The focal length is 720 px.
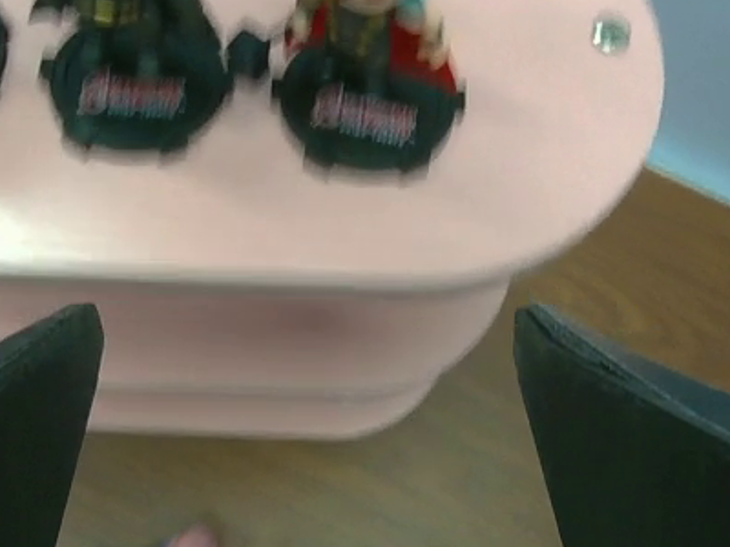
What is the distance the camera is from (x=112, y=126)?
8.06 inches

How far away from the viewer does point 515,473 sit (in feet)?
1.795

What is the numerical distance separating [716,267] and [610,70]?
44.8cm

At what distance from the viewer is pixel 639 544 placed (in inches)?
3.87

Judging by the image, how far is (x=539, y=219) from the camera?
0.213 metres

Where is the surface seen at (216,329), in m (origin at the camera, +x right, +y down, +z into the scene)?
(-0.076, 0.028, 0.362)

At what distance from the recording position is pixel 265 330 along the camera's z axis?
364mm

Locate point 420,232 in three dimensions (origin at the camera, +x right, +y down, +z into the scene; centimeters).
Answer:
(1.6, -1.2, 20.8)

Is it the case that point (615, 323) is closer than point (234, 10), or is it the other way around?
point (234, 10)

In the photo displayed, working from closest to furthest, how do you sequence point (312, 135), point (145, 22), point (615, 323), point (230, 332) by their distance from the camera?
point (145, 22), point (312, 135), point (230, 332), point (615, 323)

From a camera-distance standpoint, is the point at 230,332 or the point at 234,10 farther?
the point at 230,332

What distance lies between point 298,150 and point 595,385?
0.127 meters

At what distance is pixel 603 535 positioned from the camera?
4.33 inches

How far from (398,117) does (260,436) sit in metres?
0.374

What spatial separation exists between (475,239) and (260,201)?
6.3cm

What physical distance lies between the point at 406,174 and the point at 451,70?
1.28 inches

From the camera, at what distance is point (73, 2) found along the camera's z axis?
177mm

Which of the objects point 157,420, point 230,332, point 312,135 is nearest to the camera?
point 312,135

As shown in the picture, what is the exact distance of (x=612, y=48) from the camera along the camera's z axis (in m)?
0.238

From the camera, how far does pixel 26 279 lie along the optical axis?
19.5 centimetres

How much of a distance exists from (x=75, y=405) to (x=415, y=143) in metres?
0.121

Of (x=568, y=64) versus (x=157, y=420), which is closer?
(x=568, y=64)

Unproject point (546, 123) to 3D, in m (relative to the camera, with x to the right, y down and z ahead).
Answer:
(0.056, -0.047, 0.225)
